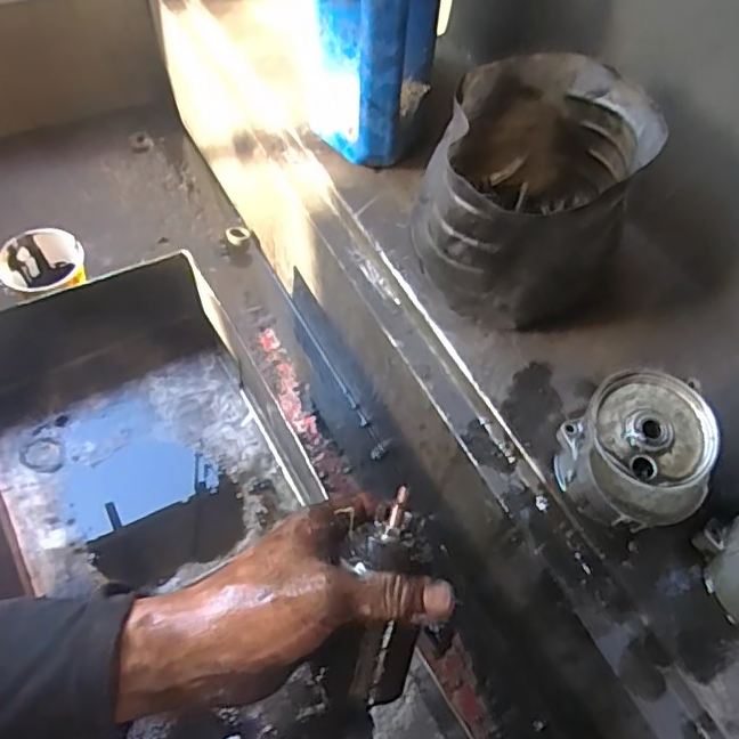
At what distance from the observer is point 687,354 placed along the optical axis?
0.574 m

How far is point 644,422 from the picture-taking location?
47.8cm

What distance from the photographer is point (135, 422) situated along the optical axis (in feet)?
2.425

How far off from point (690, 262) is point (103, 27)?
78.5 cm

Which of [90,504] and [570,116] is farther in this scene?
[90,504]

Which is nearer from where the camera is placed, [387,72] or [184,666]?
[184,666]

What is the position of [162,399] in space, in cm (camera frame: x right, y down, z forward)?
(-22.9, 3.3, 75.1)

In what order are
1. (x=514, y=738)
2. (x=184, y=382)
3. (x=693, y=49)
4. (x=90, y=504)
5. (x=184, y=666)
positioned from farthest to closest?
(x=184, y=382) > (x=90, y=504) > (x=514, y=738) > (x=693, y=49) > (x=184, y=666)

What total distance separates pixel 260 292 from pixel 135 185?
0.813ft

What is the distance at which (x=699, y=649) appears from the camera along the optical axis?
46.8 centimetres

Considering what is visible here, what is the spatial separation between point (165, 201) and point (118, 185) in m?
0.067

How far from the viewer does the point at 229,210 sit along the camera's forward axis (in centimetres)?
93.5

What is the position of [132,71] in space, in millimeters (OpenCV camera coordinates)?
(-329, -415, 942)

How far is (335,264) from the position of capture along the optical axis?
26.25 inches

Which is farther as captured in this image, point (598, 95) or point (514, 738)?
point (514, 738)

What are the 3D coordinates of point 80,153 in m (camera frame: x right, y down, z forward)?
(-0.405, -0.303, 0.950)

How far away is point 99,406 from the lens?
0.745 metres

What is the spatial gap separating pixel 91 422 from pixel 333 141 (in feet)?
1.289

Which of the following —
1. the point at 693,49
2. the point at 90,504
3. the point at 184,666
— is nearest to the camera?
the point at 184,666

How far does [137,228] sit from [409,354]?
470 millimetres

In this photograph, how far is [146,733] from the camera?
552mm

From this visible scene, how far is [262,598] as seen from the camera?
0.318 meters

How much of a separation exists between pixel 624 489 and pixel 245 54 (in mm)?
633
